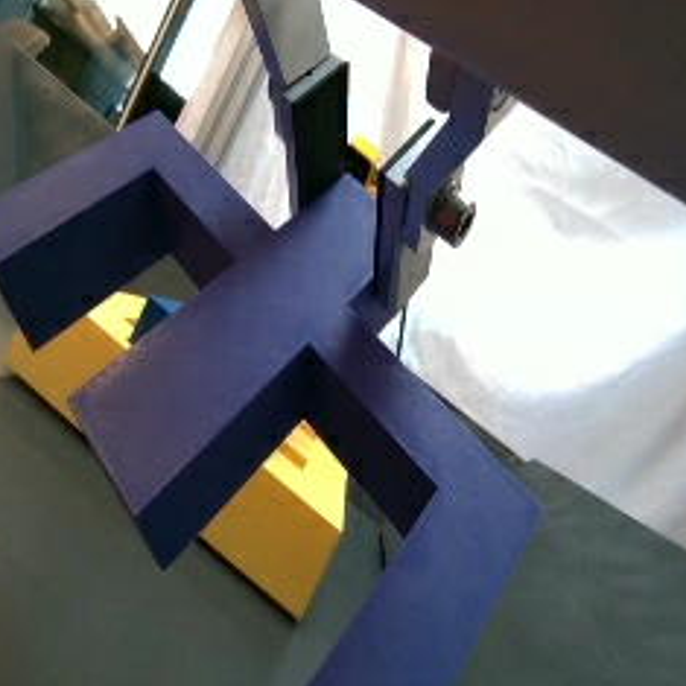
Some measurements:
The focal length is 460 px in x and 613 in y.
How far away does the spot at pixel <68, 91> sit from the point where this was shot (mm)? approx. 603 mm
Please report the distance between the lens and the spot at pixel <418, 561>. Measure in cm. approx. 13.8 cm
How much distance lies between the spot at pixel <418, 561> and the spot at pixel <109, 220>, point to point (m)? approx. 0.171 m
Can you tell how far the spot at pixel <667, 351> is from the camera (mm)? approx. 624 mm
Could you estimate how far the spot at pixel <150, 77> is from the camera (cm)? approx. 234.8 cm
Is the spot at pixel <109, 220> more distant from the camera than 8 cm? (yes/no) yes
